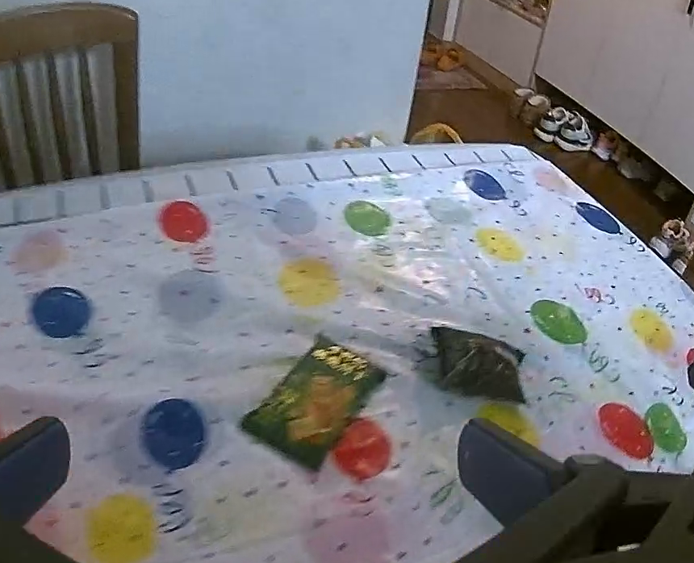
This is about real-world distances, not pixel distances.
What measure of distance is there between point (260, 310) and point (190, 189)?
15.6 cm

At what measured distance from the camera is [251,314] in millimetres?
409

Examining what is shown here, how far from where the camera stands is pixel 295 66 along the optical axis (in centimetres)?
119.6

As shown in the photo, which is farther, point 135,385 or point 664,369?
point 664,369

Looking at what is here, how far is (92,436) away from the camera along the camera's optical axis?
1.034 feet

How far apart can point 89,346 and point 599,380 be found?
0.356 meters

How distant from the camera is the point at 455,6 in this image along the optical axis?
9.368ft

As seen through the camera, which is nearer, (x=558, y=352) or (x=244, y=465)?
(x=244, y=465)

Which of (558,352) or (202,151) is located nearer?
(558,352)

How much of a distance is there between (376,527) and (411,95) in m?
1.218

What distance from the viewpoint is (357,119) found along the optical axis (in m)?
1.355

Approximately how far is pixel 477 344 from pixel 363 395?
8.0cm

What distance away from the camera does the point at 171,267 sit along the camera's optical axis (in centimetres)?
43.2

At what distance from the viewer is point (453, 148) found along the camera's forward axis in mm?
630

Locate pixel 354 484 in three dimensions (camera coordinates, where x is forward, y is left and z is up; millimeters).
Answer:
(323, -6, -113)

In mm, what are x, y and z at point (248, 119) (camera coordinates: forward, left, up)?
(1227, 204, 342)

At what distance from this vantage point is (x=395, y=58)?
4.234 ft

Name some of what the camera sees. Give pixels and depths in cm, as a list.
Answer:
- green packet [313, 400]: 35.0 cm
- dark packet [476, 364]: 37.3 cm
- spotted tablecloth [248, 251]: 45.8 cm
